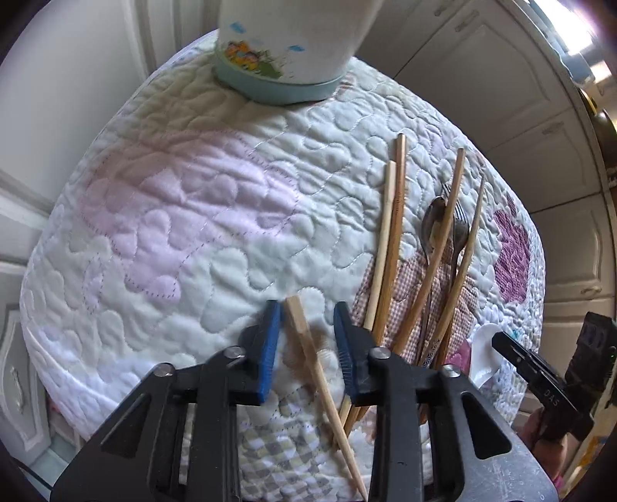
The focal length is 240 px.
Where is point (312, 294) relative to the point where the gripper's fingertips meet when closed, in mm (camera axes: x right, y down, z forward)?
(4, -11, 3)

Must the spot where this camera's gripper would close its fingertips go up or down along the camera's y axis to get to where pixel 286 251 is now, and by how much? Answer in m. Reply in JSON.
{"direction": "up", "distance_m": 0.035}

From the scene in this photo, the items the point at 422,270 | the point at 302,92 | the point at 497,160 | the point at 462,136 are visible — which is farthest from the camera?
the point at 497,160

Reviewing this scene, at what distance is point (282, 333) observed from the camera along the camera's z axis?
125 mm

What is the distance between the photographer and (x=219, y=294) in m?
0.12

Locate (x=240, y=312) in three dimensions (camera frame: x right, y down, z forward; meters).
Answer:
(-0.034, 0.032, 0.121)

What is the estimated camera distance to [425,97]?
609 mm

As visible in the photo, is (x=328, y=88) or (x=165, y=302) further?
(x=328, y=88)

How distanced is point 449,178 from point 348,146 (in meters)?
0.11

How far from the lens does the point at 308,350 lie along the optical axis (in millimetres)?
126

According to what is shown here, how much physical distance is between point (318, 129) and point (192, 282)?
12.8cm

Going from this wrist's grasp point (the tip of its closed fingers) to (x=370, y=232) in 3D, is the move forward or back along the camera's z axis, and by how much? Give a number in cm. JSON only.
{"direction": "forward", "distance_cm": 2.0}

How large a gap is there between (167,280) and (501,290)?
0.999 ft

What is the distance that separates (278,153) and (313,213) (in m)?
0.04

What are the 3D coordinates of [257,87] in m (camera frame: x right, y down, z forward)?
(-0.032, -0.111, 0.130)

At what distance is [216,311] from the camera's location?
117 millimetres

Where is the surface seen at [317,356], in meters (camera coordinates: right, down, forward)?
(0.007, 0.060, 0.129)

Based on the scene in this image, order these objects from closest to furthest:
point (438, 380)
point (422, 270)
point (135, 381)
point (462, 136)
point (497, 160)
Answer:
1. point (438, 380)
2. point (135, 381)
3. point (422, 270)
4. point (462, 136)
5. point (497, 160)

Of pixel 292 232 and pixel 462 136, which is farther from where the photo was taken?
pixel 462 136

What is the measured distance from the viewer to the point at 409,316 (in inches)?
5.71

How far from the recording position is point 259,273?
12.7 centimetres

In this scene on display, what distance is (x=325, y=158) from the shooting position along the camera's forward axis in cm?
14.9

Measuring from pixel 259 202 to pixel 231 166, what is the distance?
0.092 ft

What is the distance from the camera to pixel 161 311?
0.11 m

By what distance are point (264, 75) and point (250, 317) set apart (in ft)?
0.48

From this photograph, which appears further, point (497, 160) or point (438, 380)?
point (497, 160)

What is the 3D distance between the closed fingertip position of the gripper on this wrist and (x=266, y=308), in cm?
2.4
